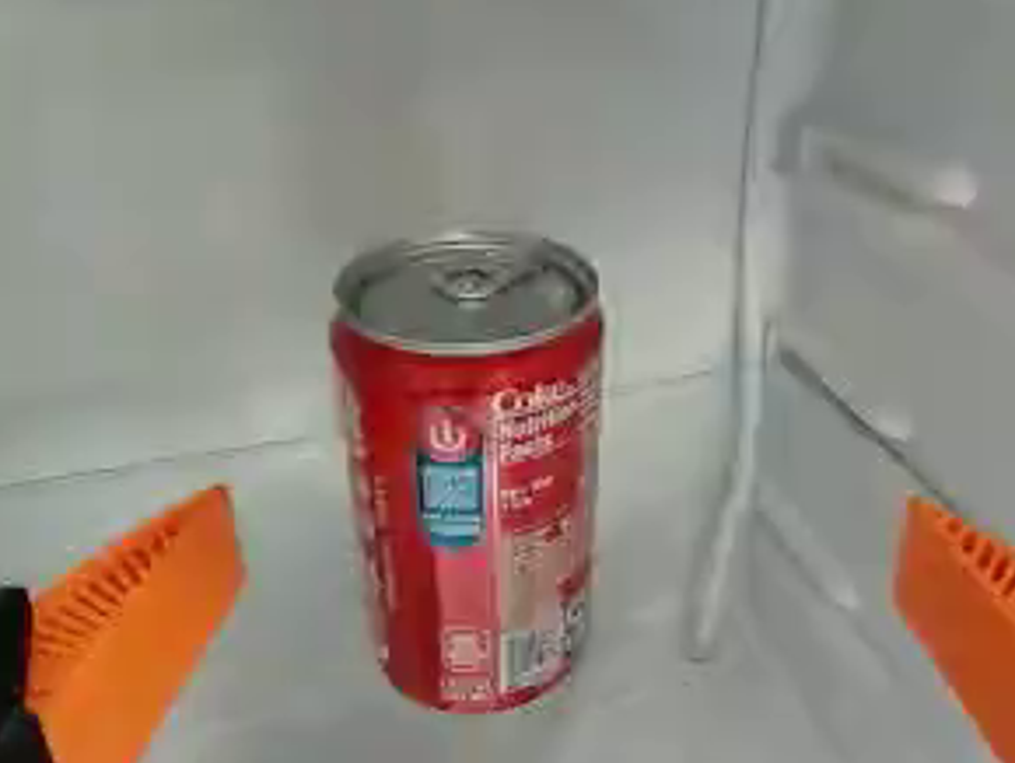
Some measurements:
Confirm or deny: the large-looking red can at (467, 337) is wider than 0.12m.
no

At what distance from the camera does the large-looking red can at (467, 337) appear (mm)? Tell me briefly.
The depth of the large-looking red can at (467, 337) is 156mm.

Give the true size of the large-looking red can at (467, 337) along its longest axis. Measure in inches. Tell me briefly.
In real life, the large-looking red can at (467, 337) is about 4.3in long.

